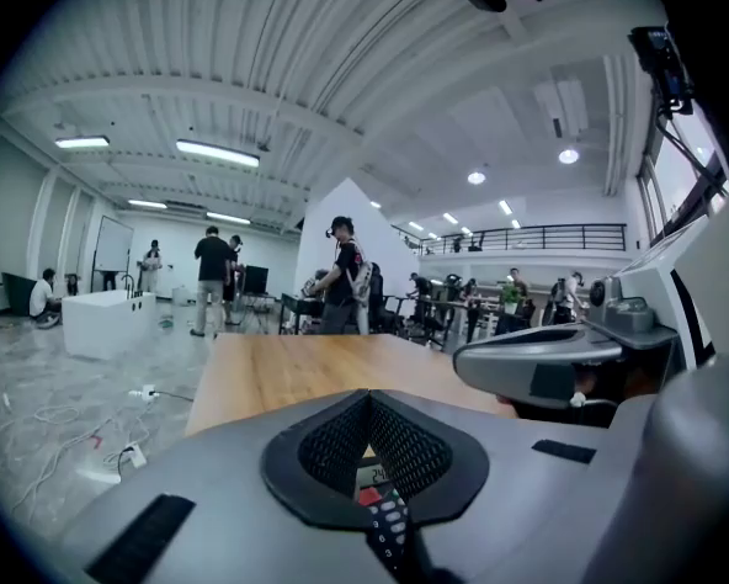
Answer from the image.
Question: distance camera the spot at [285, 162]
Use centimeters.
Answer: Approximately 257.3 centimeters.

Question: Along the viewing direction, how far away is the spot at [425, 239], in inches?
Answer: Approximately 260.2 inches.

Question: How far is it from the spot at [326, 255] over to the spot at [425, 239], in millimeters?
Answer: Approximately 4632 millimeters.

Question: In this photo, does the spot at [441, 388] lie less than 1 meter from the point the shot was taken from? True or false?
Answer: True.

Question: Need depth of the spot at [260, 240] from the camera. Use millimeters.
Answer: Approximately 5153 millimeters.

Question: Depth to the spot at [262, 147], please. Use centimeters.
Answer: Approximately 175.7 centimeters.

